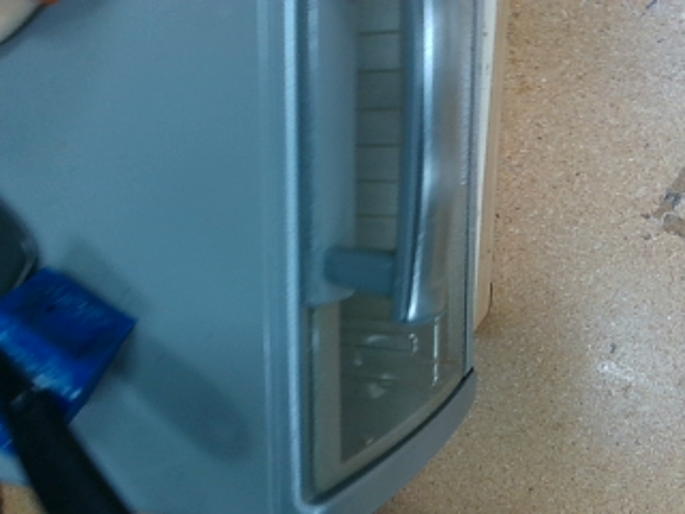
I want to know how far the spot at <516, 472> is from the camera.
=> 18.5 inches
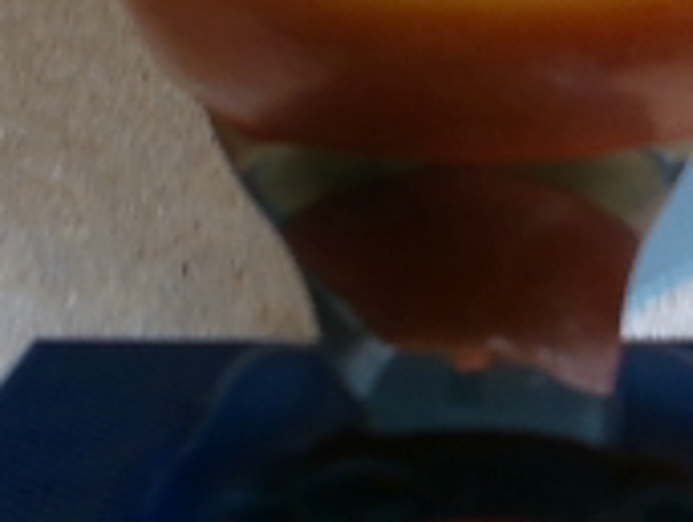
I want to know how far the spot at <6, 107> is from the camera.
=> 11.2 inches
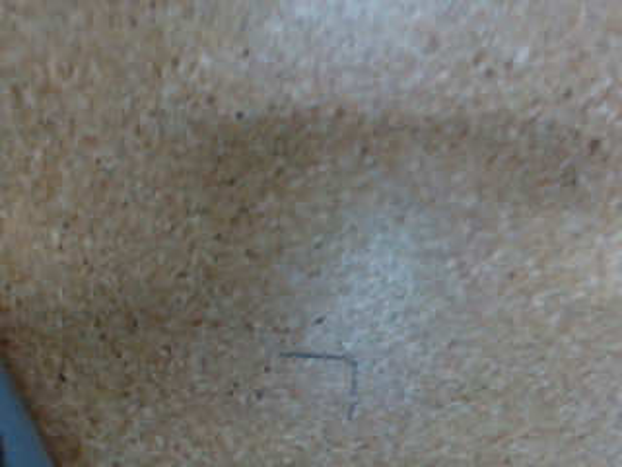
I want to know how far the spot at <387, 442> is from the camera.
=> 5.5 inches
